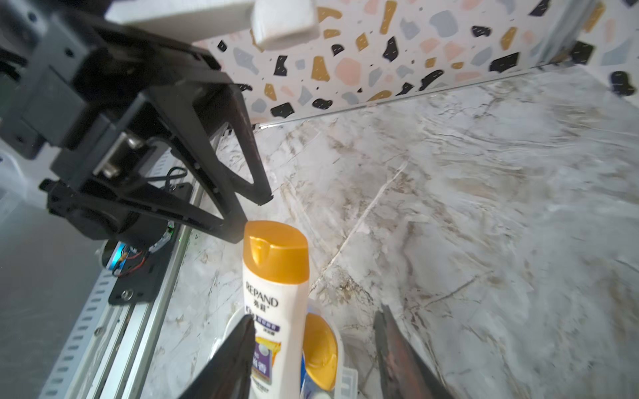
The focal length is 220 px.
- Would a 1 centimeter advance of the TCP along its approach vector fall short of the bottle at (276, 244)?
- Yep.
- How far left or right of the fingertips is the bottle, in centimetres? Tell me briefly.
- Roughly 1.9 centimeters left for the bottle.
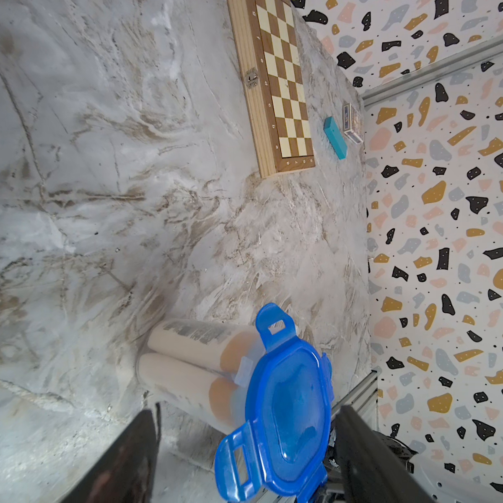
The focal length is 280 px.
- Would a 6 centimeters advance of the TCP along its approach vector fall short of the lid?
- Nope.
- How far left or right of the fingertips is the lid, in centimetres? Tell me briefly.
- Roughly 1.9 centimeters right for the lid.
